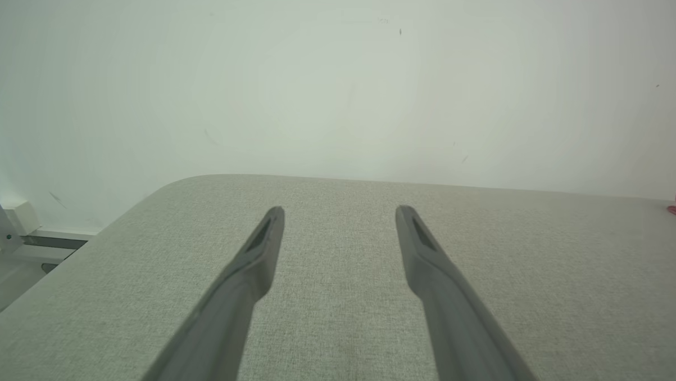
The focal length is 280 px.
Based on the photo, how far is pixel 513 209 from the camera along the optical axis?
39.7 centimetres

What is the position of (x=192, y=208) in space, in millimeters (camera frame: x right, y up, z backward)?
(-207, -25, -382)

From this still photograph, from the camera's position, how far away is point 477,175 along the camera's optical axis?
65.1 centimetres

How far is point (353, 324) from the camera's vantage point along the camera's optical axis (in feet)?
0.711

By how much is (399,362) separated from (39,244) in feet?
3.338

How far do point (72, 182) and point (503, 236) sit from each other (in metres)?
0.971

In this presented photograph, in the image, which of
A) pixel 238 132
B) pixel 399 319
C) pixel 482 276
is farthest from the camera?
pixel 238 132

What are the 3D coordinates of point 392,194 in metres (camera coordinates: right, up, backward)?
(0.085, -0.006, -0.424)

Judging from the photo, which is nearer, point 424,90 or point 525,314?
point 525,314

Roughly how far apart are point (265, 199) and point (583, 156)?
0.723 meters

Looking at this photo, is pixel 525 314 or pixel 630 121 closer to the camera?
pixel 525 314

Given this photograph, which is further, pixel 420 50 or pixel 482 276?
pixel 420 50

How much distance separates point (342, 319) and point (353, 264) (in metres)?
0.064

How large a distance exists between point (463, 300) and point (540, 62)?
0.677 metres

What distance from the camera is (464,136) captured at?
614 mm

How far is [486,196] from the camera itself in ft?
1.447

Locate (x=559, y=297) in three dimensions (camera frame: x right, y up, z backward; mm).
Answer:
(210, -101, -244)

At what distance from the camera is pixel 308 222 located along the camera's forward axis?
0.342 metres

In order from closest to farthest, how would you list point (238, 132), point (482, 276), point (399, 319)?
1. point (399, 319)
2. point (482, 276)
3. point (238, 132)

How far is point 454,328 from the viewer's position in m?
0.064

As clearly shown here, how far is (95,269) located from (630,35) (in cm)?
96.5

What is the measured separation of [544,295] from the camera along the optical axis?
0.806 feet

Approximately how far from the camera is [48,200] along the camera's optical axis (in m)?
0.709
